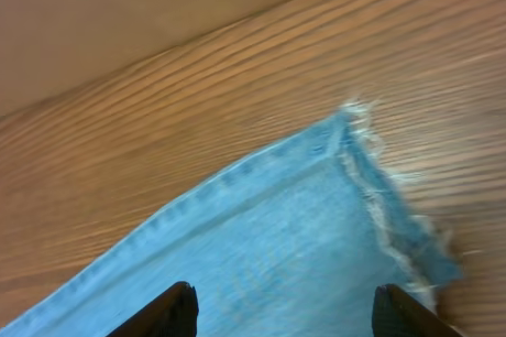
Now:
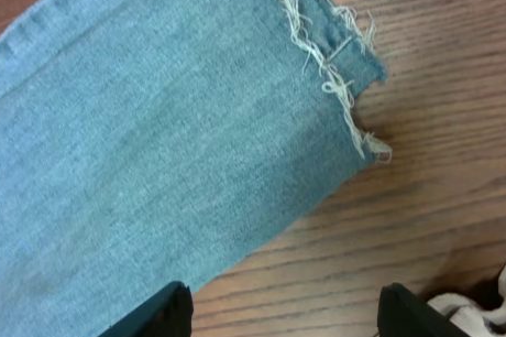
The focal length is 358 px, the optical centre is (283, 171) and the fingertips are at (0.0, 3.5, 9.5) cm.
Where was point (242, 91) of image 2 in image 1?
[338, 278]
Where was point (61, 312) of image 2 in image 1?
out of view
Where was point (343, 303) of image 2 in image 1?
out of view
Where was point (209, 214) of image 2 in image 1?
out of view
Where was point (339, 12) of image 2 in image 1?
[419, 222]
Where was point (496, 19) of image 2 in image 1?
out of view
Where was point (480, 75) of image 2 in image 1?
out of view
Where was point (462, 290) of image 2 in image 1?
out of view
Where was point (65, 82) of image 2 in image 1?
[195, 254]
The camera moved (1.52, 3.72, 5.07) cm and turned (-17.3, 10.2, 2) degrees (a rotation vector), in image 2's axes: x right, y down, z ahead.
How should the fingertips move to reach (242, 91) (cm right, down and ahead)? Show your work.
In image 1: (338, 278)
Lens distortion: small
Without the rotation = (338, 278) rotated by (17.3, -10.2, -2) degrees = (274, 165)
Disparity in y = 165 - 91 = 74 px
Pixels from centre = 165 - 171 = -6 px
Depth = (focal length * move down - pixels from centre * move ahead) / disparity = (358 * 3.72 - (-6) * 5.07) / 74 = (1331.76 - (-30.42)) / 74 = 1362.18 / 74 = 18.4 cm
Right of the camera = (x - centre x) * depth / focal length = (242 - 283) * 18.4 / 358 = -2.1 cm
Down from the camera = (y - centre y) * depth / focal length = (91 - 171) * 18.4 / 358 = -4.1 cm
From the fingertips = (right, down, depth) - fingertips = (-2.1, -4.1, 18.4) - (0.0, 3.5, 9.5) = (-2.1, -7.6, 8.9) cm
Would the fingertips close on that exact spot? no
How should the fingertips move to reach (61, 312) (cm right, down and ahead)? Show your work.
In image 1: out of view, so can't triangulate
Estimated depth ~ 23.5 cm
Right of the camera ~ -14.8 cm
Down from the camera ~ 9.3 cm
From the fingertips = (right, down, depth) - fingertips = (-14.8, 9.3, 23.5) - (0.0, 3.5, 9.5) = (-14.8, 5.8, 14.0) cm
Would the fingertips close on that exact spot? no
